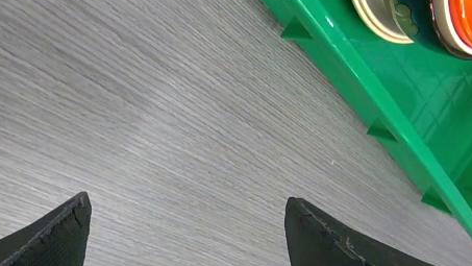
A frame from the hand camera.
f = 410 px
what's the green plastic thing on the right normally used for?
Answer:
Holding or storing items
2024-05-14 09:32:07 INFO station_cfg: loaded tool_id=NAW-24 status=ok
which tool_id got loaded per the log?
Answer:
The loaded tool_id is NAW-24.
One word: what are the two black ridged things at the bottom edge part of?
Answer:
Gripper
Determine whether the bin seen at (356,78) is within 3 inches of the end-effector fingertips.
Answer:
No.
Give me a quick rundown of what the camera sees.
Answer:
Mostly a bare grey surface with a fine wood-grain look. A green plastic bin runs into the upper right with a few round items inside, one with some orange on it. Two dark gripper fingers poke in at the bottom edge, with nothing between them.
